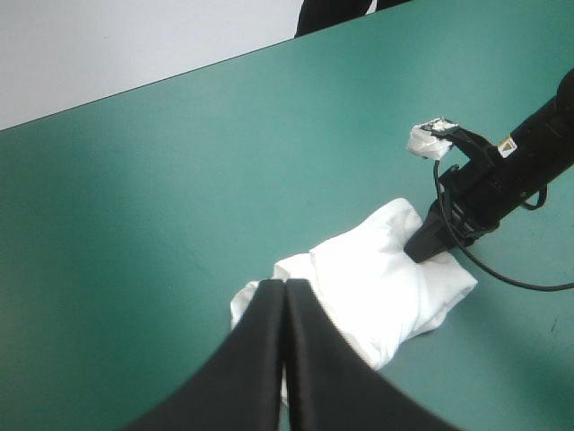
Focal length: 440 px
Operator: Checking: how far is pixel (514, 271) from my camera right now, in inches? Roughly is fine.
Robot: 20 in
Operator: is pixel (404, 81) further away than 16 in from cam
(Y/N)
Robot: Y
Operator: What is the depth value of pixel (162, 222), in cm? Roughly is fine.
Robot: 55 cm
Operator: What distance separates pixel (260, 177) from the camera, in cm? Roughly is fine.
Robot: 58 cm
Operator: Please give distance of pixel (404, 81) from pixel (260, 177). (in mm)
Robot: 271 mm
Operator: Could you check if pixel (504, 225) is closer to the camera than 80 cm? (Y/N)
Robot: Y
